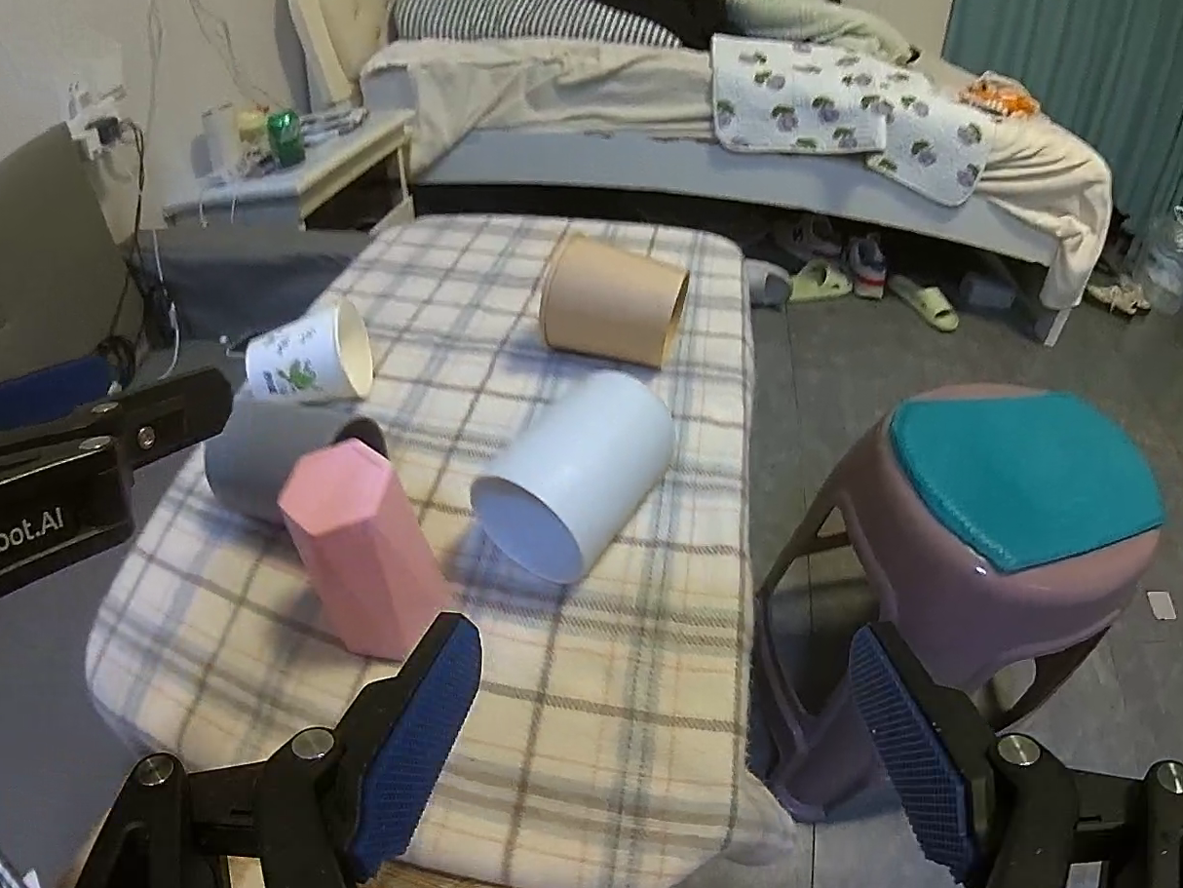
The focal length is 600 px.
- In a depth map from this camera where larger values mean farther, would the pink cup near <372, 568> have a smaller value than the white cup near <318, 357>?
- Yes
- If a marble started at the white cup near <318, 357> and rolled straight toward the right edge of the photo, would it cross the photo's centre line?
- Yes
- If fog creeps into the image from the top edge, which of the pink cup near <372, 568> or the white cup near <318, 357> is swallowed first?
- The white cup
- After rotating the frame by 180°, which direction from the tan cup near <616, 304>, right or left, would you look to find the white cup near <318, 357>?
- Right
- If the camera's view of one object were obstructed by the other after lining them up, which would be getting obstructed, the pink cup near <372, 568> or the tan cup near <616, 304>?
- The tan cup
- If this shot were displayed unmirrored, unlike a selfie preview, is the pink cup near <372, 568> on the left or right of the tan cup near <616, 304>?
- Left
